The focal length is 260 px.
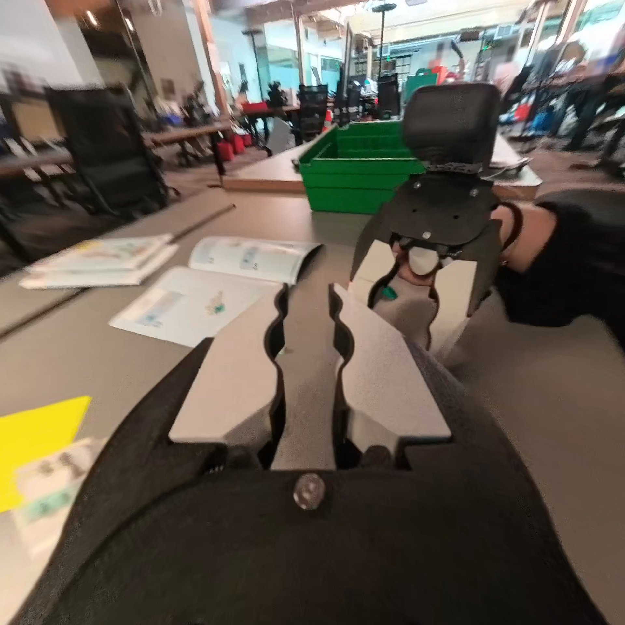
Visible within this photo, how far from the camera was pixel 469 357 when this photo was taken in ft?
0.741

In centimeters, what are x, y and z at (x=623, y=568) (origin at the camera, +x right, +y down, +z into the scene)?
(14.8, 12.2, 12.5)

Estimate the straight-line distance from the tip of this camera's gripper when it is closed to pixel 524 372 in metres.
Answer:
0.191

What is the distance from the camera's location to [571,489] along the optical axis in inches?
5.90

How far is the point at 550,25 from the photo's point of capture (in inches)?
159.11

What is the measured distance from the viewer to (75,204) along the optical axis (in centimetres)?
339.2

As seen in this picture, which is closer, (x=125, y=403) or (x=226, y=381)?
(x=226, y=381)

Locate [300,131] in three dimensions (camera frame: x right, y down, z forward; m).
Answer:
(-0.188, -2.783, 4.043)

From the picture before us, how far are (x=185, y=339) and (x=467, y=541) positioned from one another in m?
0.274

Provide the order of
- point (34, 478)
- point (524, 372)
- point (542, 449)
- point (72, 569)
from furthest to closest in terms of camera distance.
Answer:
point (524, 372)
point (542, 449)
point (34, 478)
point (72, 569)

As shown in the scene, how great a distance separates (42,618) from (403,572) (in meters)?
0.055

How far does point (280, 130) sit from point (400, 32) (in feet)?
11.149

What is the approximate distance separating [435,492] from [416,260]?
0.204 metres

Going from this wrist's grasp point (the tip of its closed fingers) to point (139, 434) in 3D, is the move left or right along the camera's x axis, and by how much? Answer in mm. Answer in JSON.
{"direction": "left", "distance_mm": 42}

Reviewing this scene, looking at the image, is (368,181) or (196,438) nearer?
(196,438)

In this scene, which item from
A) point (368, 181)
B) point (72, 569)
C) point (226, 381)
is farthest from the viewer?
point (368, 181)

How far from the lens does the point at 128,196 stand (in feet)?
5.826

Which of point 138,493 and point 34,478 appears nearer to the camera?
point 138,493

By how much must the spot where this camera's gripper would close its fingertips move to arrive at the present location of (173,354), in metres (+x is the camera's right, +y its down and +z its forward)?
(-0.134, 0.056, 0.101)

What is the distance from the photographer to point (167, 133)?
8.177 ft

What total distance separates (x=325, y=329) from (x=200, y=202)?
1.866 ft

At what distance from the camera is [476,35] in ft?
11.335

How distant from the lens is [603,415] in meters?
0.180

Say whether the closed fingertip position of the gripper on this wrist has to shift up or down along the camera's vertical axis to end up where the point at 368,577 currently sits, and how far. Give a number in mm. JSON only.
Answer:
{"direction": "down", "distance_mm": 56}

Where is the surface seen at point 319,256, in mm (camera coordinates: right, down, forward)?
(10, -83, 389)

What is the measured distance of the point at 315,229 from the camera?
468 millimetres

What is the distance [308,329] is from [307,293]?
0.213ft
